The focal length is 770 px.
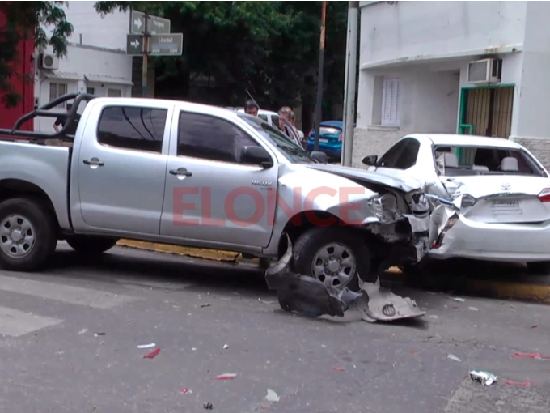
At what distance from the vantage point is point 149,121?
7689 millimetres

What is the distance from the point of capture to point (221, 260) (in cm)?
935

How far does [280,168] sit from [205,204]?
0.80 metres

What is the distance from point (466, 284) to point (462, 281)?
5cm

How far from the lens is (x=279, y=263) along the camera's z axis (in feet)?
22.5

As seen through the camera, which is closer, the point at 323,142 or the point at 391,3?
the point at 391,3

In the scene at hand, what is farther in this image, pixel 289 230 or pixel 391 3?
pixel 391 3

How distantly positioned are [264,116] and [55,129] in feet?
41.4

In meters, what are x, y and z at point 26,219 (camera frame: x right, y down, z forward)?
(-2.55, 0.13, 7.86)

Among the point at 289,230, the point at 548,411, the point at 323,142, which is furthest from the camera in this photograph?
the point at 323,142

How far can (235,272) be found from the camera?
8.79 m

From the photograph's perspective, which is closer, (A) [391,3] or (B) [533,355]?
(B) [533,355]

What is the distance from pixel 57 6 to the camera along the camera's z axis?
15.1 m

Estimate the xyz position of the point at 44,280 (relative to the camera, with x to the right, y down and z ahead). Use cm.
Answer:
(-232, 74, 769)

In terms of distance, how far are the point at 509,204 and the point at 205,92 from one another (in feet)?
77.3

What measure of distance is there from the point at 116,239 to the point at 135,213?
1110 mm

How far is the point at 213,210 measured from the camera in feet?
24.0

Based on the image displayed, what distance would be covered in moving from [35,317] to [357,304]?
108 inches

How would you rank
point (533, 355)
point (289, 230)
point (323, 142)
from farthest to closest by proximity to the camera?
point (323, 142)
point (289, 230)
point (533, 355)

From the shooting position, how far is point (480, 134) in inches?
541

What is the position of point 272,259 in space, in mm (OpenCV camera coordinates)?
(-30, 563, 8148)

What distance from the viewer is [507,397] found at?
16.1 ft

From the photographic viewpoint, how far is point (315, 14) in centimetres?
3205
